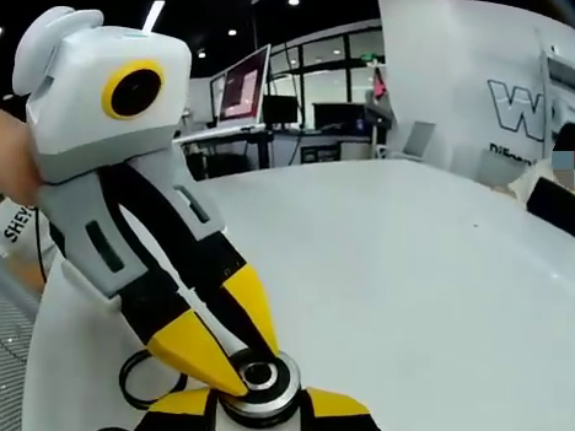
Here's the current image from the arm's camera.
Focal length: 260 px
Measured from the camera, the surface at column 306, row 343 sits behind the metal wheel at column 259, row 387 by 4.8 centimeters.
Relative to the camera, the surface at column 327, row 251 sits at a depth of 25.4 centimeters.
The depth of the surface at column 149, row 394 is 10.4 centimeters.
From the camera's viewpoint, the closer of the surface at column 296, row 413 and the surface at column 425, row 281 is the surface at column 296, row 413.
In the real scene, the metal wheel at column 259, row 387 and the surface at column 425, row 281 are separated by 17.4 centimeters, point to point.
Between the surface at column 429, row 413 and the surface at column 343, row 74, the more distant from the lens is the surface at column 343, row 74.
Measured in 3D, the distance from the surface at column 149, row 394 to the surface at column 306, row 343 is 10.1 centimeters.
